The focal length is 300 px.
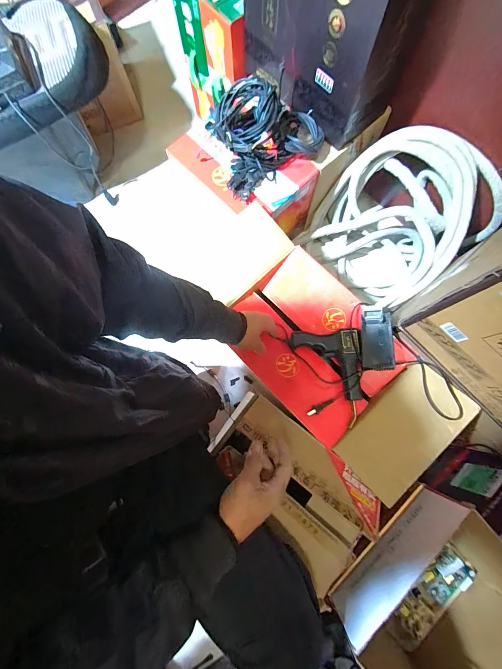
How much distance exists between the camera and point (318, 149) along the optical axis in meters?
0.736

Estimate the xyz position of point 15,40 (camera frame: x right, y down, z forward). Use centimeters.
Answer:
(-55.5, -69.5, 71.1)

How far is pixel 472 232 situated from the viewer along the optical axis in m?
0.829

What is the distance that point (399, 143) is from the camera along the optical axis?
2.452ft

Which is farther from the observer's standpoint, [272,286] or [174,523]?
[272,286]

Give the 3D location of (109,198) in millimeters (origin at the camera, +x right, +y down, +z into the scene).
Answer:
(-484, -465, 1032)

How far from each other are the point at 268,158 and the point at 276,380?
1.739 ft

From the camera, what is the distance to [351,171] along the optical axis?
0.818m

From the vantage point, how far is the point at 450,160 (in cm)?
70.8

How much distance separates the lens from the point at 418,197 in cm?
77.9

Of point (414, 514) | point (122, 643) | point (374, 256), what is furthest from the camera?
point (374, 256)

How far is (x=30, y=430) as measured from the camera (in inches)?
7.81

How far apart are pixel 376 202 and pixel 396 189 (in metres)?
0.068

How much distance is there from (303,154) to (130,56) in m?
0.984

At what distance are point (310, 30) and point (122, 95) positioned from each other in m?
0.703

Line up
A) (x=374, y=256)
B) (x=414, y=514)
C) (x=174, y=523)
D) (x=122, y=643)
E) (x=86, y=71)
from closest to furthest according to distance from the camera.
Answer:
(x=122, y=643) < (x=174, y=523) < (x=414, y=514) < (x=86, y=71) < (x=374, y=256)

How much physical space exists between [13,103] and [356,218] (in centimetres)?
89.3

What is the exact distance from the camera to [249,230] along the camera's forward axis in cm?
72.9

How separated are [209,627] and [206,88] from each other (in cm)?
130.3

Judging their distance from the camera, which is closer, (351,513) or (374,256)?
(351,513)

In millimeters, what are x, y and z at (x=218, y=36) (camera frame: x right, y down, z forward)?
(-87, -785, 796)

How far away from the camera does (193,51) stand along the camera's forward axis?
2.892ft

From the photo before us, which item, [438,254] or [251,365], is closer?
[251,365]
